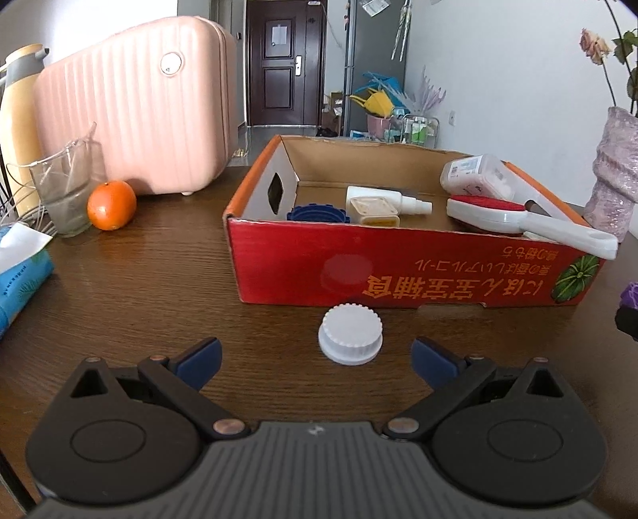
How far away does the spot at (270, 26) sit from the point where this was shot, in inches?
I'd estimate 127 inches.
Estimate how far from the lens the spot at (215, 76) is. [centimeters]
Estimated at 28 centimeters.
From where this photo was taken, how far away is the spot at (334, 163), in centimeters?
It's about 37 centimeters away.
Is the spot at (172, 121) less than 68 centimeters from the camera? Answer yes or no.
Yes.
